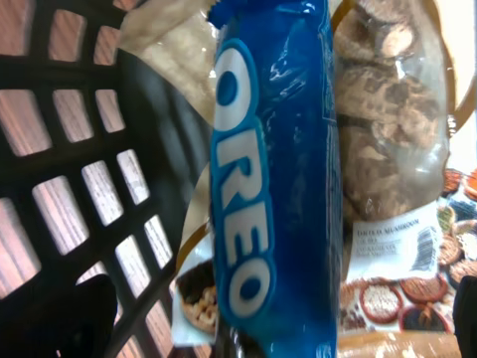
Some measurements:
Identify whether the printed label at [395, 243] is left or right of the gripper in the image.
[1] left
[2] right
Answer:
2
How far across, left or right, is the barcode from the jaws?
[1] left by 6.6 cm
[2] right by 6.6 cm
Answer:
2
how far ahead of the gripper tips is the barcode along its axis
[1] 4.4 cm
[2] 13.2 cm
[3] 6.3 cm
[4] 9.1 cm
Answer:
1
What is the fingertip distance to the snack packet at [275, 174]?
[1] 23.5 cm
[2] 6.7 cm
[3] 3.6 cm
[4] 12.5 cm
Answer:
3
How much more must the gripper move forward for its fingers to be level with the printed label at [395, 243]?
[1] 4.1 cm
[2] 2.3 cm
Answer:
1
